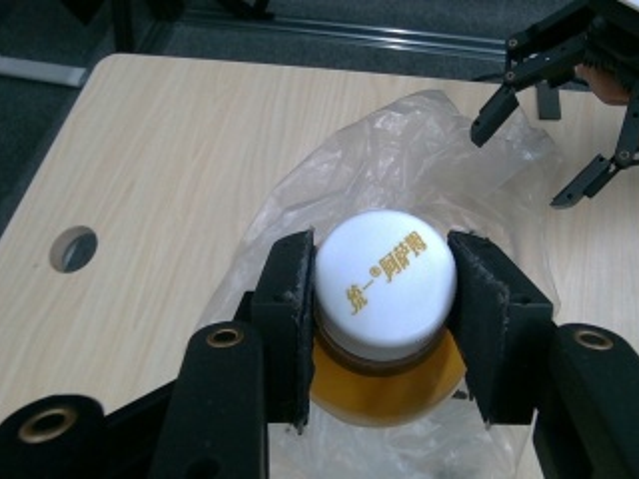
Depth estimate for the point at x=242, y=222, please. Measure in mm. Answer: Roughly 417 millimetres.
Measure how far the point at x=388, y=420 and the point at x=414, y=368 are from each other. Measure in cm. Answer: It's about 1.3 centimetres.
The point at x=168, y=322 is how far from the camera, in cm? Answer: Depth: 38.9 centimetres.
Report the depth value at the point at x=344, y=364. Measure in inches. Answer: 3.7 inches.
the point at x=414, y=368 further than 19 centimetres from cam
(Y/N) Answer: N
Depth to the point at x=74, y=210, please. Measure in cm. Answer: The depth is 45.5 centimetres.
